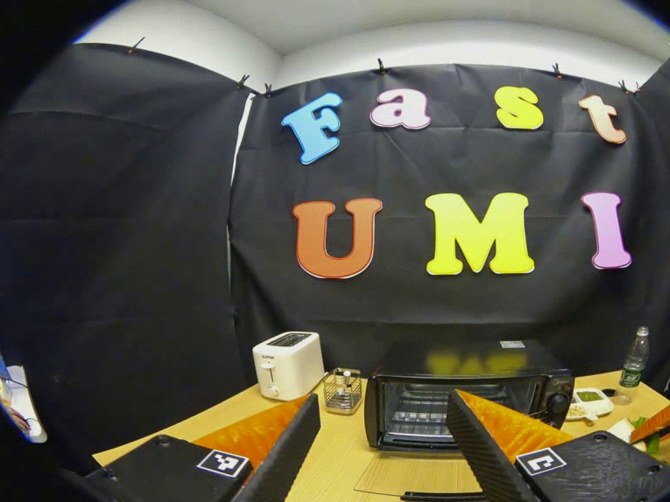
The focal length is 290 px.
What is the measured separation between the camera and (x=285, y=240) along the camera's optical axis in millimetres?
973

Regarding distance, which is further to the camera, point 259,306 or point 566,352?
point 259,306

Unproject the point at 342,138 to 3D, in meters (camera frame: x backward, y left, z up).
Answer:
(-0.963, -0.013, 0.473)

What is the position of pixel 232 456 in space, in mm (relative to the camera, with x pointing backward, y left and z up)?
(-64, 39, -75)

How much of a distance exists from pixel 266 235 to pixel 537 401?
3.131 feet

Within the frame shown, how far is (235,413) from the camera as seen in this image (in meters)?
0.52

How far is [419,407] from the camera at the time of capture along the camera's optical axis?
46.9cm

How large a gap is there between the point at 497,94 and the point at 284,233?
98.9 centimetres

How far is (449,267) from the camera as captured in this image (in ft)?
2.61

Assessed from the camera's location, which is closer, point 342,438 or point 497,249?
point 342,438

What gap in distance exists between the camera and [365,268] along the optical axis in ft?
2.89

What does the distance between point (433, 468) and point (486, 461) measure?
1.366 feet

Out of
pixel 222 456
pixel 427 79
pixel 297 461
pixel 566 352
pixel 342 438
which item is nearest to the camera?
pixel 222 456

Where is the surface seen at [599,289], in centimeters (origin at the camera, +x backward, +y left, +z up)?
(-55.5, -78.9, -11.4)

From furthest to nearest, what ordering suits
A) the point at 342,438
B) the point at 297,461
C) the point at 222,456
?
1. the point at 342,438
2. the point at 297,461
3. the point at 222,456

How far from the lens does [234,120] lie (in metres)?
1.02

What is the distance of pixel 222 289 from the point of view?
0.95m

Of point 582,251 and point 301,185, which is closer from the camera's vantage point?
point 582,251

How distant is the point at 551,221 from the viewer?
667mm

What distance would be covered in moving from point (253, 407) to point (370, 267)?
22.78 inches

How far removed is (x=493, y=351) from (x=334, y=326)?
1.762ft

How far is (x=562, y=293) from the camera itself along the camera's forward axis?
2.013 feet

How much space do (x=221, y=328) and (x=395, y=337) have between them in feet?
2.01
